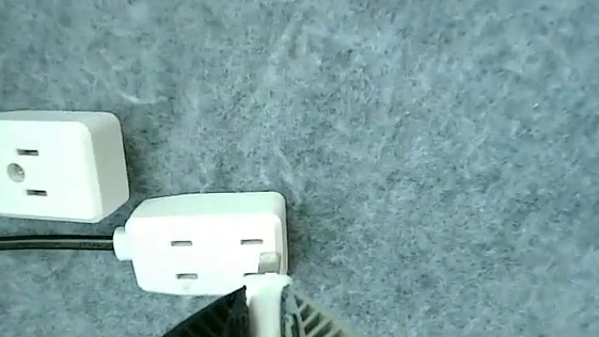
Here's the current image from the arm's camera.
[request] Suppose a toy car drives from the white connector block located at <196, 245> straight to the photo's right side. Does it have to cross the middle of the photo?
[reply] yes
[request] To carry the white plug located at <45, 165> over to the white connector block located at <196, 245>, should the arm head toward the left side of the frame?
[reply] no
